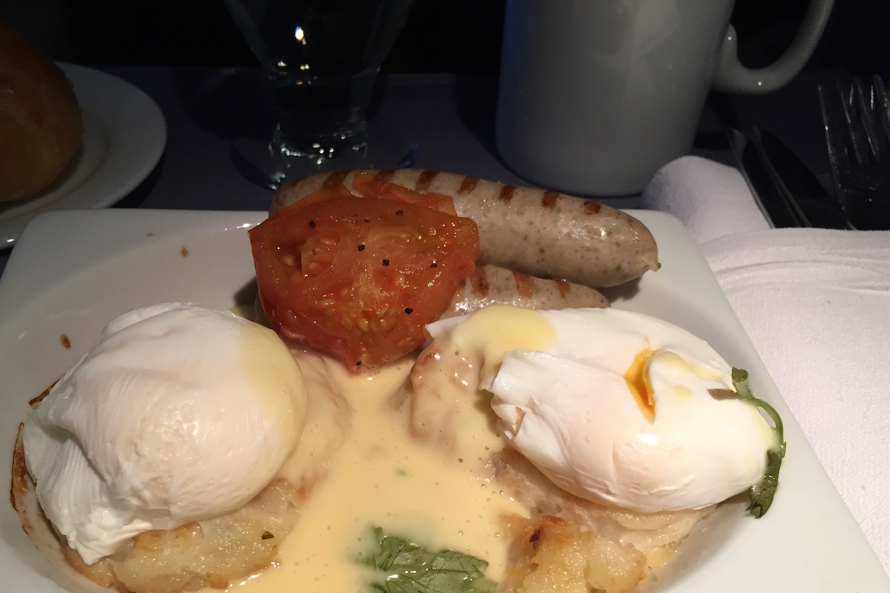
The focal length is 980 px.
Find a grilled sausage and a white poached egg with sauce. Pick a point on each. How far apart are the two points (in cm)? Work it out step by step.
Grilled sausage: at (525, 227), depth ~ 24.3 cm
White poached egg with sauce: at (614, 404), depth ~ 20.2 cm
Offset in the image plane ~ 4.5 cm
Depth offset = 24.3 - 20.2 = 4.1 cm
Total distance = sqrt(offset in the image plane**2 + depth offset**2) = sqrt(4.5**2 + 4.1**2) = 6.1 cm
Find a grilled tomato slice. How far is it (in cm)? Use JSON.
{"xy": [361, 269], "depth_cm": 22.6}
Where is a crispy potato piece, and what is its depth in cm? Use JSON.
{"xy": [564, 570], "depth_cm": 19.4}
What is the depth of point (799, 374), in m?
0.234
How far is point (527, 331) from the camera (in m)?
0.217
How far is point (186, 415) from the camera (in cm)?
19.3
